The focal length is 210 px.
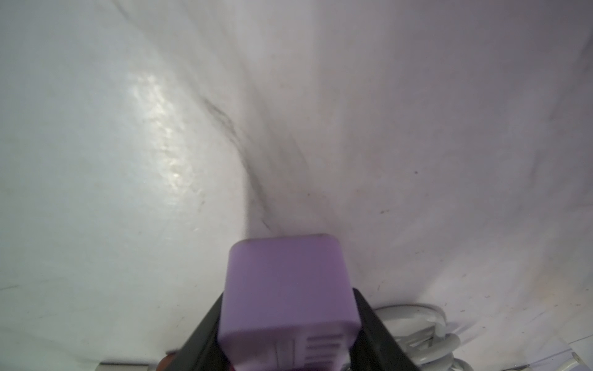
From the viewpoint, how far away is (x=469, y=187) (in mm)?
71

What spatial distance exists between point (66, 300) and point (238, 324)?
0.098 meters

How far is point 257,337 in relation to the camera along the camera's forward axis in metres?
0.066

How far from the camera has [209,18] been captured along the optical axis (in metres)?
0.042

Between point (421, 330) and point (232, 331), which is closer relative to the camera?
point (232, 331)

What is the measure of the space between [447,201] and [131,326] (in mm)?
170

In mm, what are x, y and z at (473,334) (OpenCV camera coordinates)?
(146, 115, 167)

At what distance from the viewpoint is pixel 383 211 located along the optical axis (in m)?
0.075

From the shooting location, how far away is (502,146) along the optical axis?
6.3cm

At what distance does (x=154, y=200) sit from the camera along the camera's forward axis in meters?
0.068

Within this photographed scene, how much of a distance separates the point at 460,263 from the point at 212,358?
113mm

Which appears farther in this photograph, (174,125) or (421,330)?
(421,330)

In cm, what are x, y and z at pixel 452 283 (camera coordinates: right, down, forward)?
(8.6, 5.1, 11.2)

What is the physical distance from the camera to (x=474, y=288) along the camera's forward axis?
4.58 inches

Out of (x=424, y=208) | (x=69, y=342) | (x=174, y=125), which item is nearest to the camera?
(x=174, y=125)

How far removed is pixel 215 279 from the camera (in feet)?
0.312

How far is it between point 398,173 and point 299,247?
0.138 feet
